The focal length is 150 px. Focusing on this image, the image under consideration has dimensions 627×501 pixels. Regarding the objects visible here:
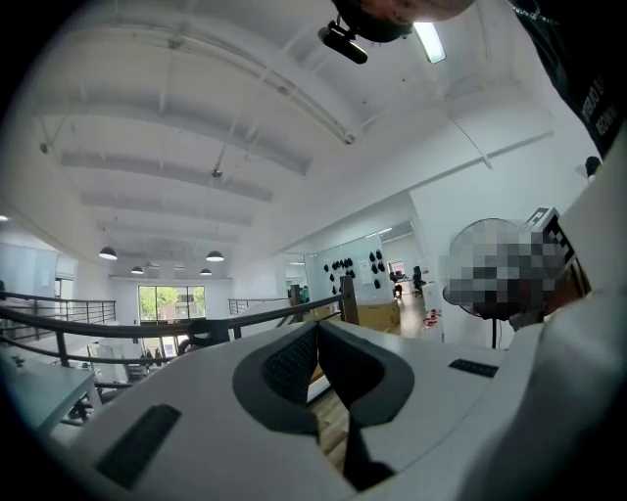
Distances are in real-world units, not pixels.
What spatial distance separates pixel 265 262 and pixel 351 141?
3.72 metres

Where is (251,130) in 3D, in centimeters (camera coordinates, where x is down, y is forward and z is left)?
(-191.1, 189.0, 102.8)

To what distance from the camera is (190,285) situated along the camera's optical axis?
4.78 m

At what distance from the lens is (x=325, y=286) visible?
16.021 ft

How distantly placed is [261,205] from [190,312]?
514.6 centimetres

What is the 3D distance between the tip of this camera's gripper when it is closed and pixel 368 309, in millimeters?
3716

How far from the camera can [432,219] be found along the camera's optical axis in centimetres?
142.8

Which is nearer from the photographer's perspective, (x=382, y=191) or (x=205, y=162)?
(x=382, y=191)

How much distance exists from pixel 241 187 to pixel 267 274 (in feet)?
8.05

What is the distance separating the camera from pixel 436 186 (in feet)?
4.57

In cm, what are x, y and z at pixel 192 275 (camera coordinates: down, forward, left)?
(106.2, 489.5, 492.8)

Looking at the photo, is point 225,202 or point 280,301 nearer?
point 280,301

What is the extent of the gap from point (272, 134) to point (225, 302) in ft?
20.03

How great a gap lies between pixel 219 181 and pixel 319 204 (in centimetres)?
245.1

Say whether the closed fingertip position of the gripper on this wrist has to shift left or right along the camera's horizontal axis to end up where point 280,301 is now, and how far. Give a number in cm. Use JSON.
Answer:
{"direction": "left", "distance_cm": 73.6}

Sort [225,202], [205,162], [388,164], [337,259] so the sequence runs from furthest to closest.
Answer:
[337,259] → [225,202] → [205,162] → [388,164]

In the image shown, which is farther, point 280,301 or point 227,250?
point 227,250

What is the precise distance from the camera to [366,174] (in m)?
1.99

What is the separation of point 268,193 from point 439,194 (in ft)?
12.55

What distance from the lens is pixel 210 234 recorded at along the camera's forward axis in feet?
15.52

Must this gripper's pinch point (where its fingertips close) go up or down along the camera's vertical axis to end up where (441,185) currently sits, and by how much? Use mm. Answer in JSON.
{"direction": "up", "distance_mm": 808}

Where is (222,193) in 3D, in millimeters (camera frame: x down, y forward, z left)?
(-1428, 3280, 2352)

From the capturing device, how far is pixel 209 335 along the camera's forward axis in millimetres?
730

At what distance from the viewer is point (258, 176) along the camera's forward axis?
3.12 metres

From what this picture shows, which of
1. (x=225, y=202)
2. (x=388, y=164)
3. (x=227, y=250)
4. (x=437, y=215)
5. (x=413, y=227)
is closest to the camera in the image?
(x=437, y=215)

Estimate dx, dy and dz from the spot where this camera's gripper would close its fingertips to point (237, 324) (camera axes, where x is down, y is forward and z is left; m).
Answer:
(0.533, 0.889, 0.611)

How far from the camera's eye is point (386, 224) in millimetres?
3764
